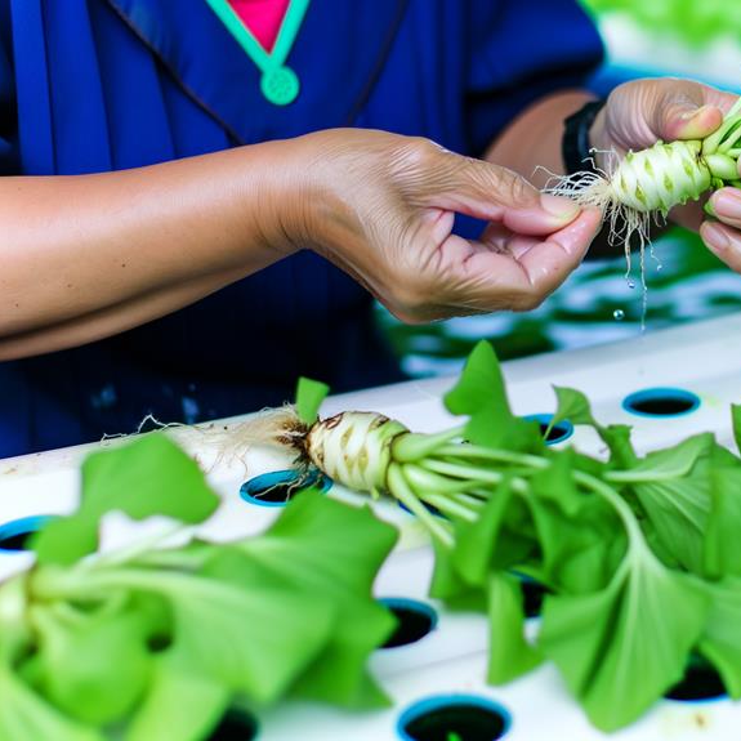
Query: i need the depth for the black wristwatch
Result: 1171 millimeters
